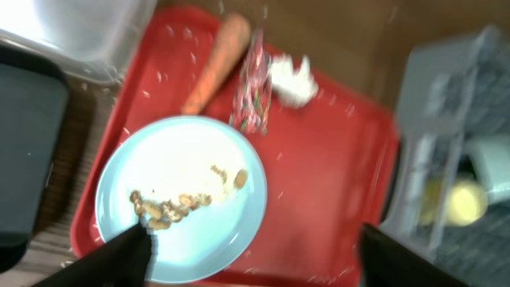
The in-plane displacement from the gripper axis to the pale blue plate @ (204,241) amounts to 2.4 in left and 6.7 in down.
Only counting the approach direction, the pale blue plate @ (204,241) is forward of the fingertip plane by 6.1 in.
